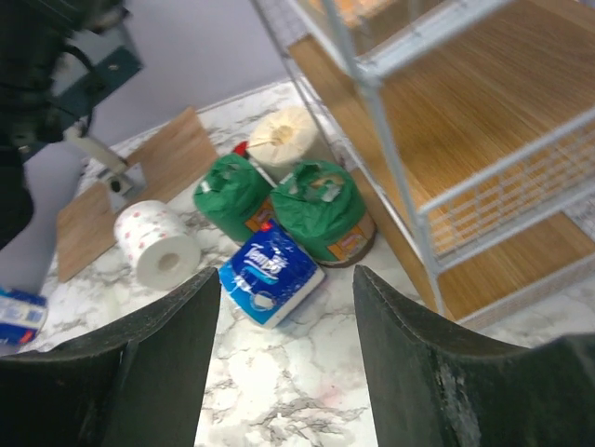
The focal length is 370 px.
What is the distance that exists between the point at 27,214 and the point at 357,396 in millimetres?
386

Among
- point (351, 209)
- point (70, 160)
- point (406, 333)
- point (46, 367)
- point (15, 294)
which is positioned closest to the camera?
point (46, 367)

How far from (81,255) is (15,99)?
2.141ft

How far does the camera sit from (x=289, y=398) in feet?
1.55

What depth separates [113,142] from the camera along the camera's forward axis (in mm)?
982

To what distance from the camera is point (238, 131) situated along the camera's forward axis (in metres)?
0.77

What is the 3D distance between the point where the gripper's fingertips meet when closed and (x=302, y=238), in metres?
0.30

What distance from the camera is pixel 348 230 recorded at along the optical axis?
446 millimetres

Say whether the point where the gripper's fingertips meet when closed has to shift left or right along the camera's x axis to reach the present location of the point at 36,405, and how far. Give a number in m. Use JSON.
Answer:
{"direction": "left", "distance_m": 0.030}

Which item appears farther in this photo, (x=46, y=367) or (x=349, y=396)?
(x=349, y=396)

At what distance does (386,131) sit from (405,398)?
0.239ft

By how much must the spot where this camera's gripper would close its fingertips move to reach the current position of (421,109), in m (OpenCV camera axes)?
(0.097, -0.107, 0.124)

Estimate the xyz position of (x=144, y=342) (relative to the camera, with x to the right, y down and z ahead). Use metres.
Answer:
(-0.033, 0.024, 0.076)

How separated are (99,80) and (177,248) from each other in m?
0.26

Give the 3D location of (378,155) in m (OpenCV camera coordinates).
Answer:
(0.058, -0.051, 0.270)

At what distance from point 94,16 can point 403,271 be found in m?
0.42

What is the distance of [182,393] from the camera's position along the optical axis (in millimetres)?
99

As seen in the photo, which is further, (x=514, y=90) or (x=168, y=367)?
(x=514, y=90)

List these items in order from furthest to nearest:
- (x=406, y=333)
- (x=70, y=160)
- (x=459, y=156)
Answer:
(x=70, y=160) → (x=459, y=156) → (x=406, y=333)

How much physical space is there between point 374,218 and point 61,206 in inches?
32.87

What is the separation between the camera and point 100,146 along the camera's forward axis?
2.362 ft

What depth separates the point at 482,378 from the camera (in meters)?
0.05

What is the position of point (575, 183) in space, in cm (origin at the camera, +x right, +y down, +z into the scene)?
(15.6, -2.3, 20.4)

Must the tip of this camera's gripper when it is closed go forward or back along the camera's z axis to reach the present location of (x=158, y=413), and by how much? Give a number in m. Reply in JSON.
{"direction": "back", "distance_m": 0.066}

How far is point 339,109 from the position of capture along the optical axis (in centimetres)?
31.1

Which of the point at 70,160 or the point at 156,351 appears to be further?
the point at 70,160

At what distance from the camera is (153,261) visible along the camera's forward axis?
577 mm
